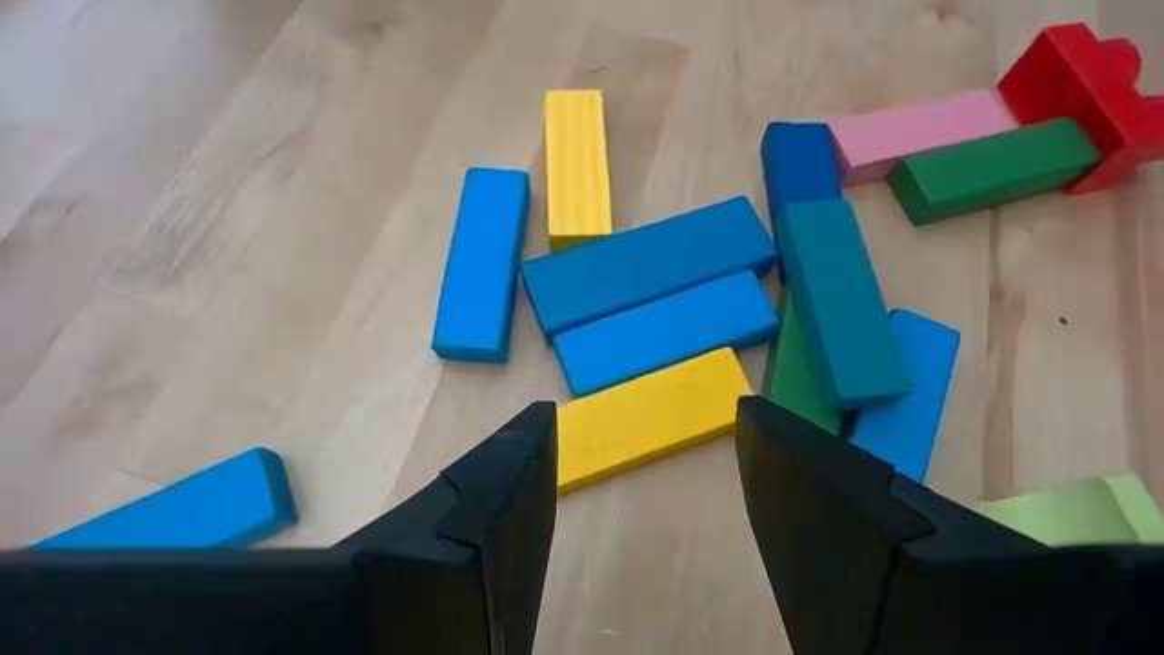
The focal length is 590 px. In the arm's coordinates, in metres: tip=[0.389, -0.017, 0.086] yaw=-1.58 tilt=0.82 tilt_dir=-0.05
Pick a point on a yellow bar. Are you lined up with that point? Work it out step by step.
Yellow bar: pixel (648, 417)
Going straight down, the gripper lands at: (606, 518)
Offset right in the picture ≈ 0.013 m
Offset up in the picture ≈ 0.028 m
Picture right, in the arm's axes = (cos(yaw), sin(yaw)) = (cos(-1.58), sin(-1.58)) = (-0.009, -1.000)
Picture up, in the arm's axes = (-sin(yaw), cos(yaw)) = (1.000, -0.009)
Move = offset right · picture right + offset up · picture up = 0.013 · (-0.009, -1.000) + 0.028 · (1.000, -0.009) = (0.028, -0.013) m
New position = tip + move = (0.389, -0.017) + (0.028, -0.013) = (0.417, -0.030) m
Length of the move = √(0.028² + (-0.013)²) = 0.031 m
Lined up (within 0.02 m)? 0.031 ≥ 0.02, so no
